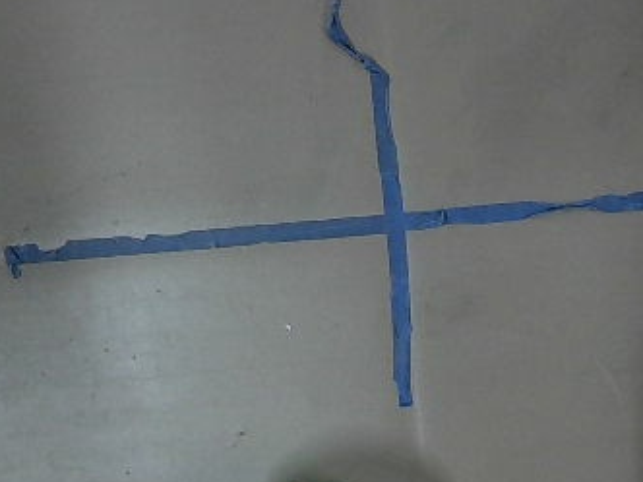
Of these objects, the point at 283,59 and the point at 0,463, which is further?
the point at 0,463

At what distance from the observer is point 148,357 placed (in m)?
0.49

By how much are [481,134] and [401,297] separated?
0.10 meters

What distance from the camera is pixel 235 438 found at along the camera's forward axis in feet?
1.62

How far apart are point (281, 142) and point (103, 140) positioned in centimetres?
9.2

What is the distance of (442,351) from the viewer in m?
0.48

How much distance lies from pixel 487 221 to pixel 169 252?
6.62 inches

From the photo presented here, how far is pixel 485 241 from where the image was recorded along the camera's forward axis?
0.46 meters

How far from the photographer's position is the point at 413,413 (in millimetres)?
482

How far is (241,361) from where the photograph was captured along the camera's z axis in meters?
0.49

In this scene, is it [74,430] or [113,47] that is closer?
[113,47]

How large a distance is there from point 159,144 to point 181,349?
11.0cm

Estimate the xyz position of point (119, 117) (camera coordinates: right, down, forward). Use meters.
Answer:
(-0.104, -0.064, 0.472)

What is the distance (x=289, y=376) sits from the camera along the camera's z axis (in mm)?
485

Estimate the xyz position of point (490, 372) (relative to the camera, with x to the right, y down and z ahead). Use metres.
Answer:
(0.091, 0.071, 0.475)

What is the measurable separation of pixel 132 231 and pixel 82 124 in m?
0.06

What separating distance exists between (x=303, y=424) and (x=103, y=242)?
0.14 m

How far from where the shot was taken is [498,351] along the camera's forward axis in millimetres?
473

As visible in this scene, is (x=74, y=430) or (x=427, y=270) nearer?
(x=427, y=270)

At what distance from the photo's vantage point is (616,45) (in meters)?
0.44

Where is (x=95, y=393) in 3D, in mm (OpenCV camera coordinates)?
(-122, 83, 497)
